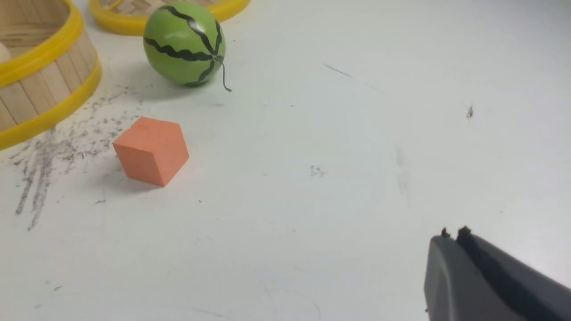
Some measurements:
Question: From the camera's point of view, is pixel [85, 54] or pixel [227, 150] farther away?
Answer: Pixel [85, 54] is deeper.

Question: What's farther from the viewpoint: pixel [104, 97] or pixel [456, 224]?
Answer: It's pixel [104, 97].

Question: How far away from the viewer does pixel [457, 258] sit?
Answer: Roughly 3.8 in.

Question: Need depth of pixel [147, 253] from the camera.
Answer: 10.6 in or so.

Question: Q: distance between pixel [85, 54] and pixel [147, 253]?
Answer: That's roughly 9.5 in.

Question: Need depth of pixel [352, 92] from the camera.
Answer: 15.4 in.

